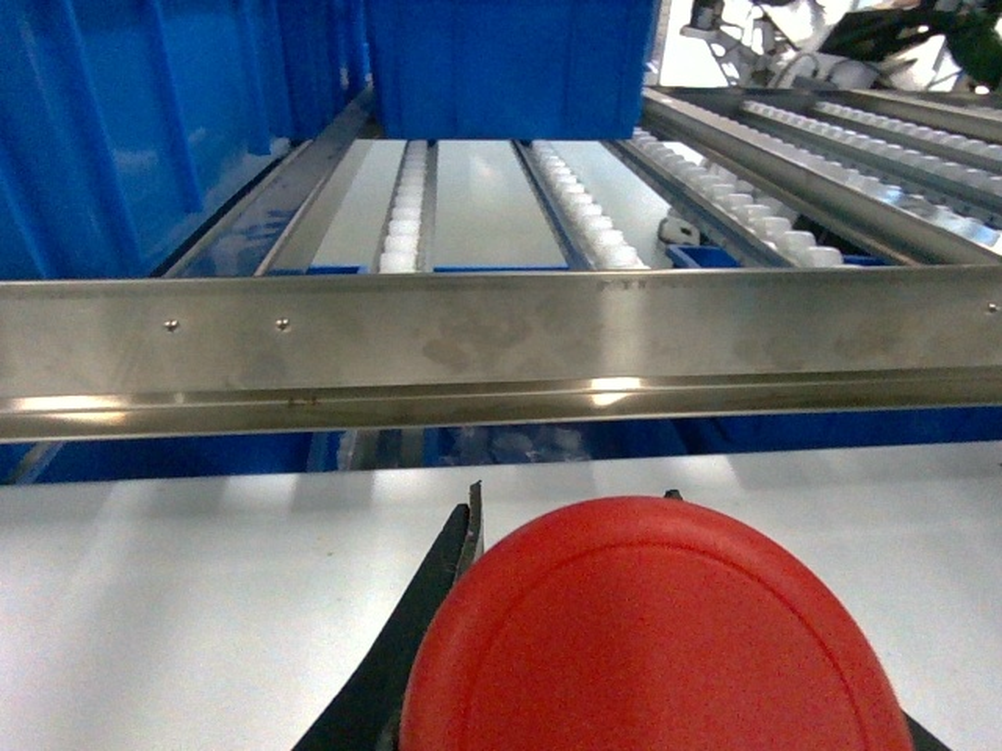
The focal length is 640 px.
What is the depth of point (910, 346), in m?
0.38
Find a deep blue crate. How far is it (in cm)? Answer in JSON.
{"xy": [464, 69], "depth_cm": 73.1}
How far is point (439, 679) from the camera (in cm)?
6.6
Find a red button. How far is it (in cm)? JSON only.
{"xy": [637, 625], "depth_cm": 6.3}
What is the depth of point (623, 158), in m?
0.83
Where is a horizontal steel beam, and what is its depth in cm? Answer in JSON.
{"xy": [279, 352], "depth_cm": 33.9}
